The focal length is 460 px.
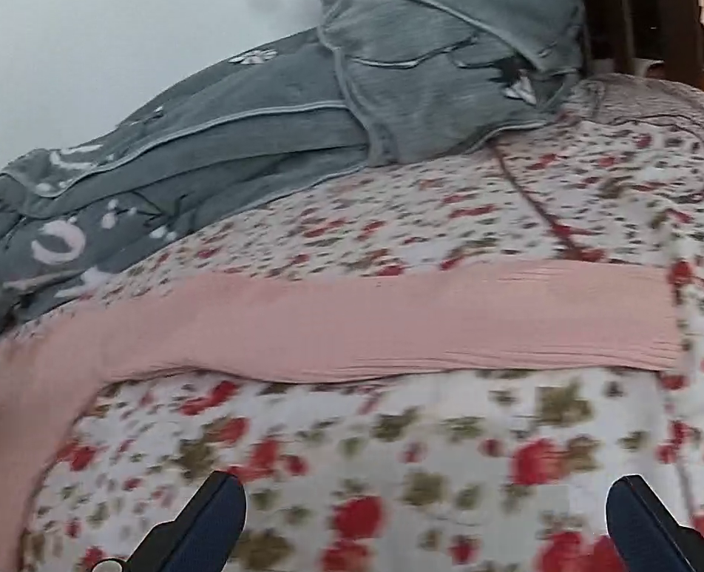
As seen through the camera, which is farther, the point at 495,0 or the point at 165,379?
the point at 495,0

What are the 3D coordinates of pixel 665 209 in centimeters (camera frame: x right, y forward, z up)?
(20.3, 24.6, 5.9)

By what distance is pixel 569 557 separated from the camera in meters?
0.119

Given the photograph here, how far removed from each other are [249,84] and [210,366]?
440mm

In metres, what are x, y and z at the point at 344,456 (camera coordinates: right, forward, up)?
(-0.004, 0.172, -0.067)

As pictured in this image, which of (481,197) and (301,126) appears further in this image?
(301,126)

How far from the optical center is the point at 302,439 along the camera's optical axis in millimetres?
186

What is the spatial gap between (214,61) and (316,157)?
16.99 inches

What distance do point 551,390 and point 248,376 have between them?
0.150m

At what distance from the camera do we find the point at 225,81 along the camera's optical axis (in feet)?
1.958

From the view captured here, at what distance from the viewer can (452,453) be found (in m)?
0.159

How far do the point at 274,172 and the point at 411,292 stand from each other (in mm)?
375

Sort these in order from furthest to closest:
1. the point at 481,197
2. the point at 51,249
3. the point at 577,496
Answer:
the point at 51,249 → the point at 481,197 → the point at 577,496

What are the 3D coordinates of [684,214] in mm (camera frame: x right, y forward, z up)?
(211, 236, 54)

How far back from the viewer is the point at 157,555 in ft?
0.238

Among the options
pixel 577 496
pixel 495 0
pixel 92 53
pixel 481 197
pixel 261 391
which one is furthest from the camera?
pixel 92 53

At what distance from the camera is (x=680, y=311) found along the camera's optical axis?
0.171 m

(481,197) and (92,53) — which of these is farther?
(92,53)

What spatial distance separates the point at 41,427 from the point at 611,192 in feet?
1.586

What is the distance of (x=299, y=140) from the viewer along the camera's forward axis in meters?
0.545

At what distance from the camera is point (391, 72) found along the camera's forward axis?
1.634 feet

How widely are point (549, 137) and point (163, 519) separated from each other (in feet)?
1.718

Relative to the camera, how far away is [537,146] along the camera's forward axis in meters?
0.470
